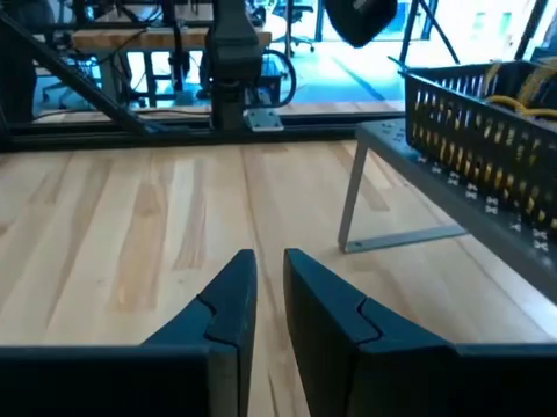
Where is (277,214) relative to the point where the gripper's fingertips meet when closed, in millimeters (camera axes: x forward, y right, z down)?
(333, -1, -11)

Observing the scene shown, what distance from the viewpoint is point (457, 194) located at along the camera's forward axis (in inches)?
9.31

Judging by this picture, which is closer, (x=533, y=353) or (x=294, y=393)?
(x=533, y=353)

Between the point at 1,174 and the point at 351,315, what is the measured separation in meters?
0.582

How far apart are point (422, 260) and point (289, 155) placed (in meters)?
0.256

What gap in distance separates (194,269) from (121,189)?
18.4 cm

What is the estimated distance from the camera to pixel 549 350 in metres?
0.039

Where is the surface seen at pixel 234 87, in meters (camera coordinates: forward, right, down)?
(0.553, -0.065, -0.179)

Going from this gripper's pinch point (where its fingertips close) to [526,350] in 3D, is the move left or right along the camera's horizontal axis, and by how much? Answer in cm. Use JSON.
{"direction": "right", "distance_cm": 2.5}

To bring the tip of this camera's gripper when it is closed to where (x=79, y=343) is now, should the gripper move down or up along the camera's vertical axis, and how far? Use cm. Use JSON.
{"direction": "down", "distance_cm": 8.9}

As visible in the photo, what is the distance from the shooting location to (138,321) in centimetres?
30.6

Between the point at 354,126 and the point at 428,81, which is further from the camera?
the point at 354,126

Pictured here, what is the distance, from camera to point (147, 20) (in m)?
1.456

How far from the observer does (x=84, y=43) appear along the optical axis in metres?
1.345

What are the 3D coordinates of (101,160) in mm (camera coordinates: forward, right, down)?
(534, -262, -71)

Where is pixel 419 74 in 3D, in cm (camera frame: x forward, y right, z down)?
(27.6, 9.8, -9.4)

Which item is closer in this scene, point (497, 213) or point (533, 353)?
point (533, 353)

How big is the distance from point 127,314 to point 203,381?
0.311 metres

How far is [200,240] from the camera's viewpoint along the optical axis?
0.397 meters

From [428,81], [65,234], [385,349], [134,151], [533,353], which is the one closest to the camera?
[533,353]

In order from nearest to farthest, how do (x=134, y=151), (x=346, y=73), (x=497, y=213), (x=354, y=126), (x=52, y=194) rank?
(x=497, y=213) → (x=52, y=194) → (x=134, y=151) → (x=354, y=126) → (x=346, y=73)

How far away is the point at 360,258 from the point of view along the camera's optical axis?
388mm

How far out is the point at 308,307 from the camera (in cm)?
8.4

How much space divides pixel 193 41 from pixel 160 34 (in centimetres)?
12.6

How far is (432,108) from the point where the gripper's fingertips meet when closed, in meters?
0.194

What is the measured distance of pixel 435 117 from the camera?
10.02 inches

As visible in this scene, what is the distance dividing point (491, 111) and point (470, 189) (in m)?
0.048
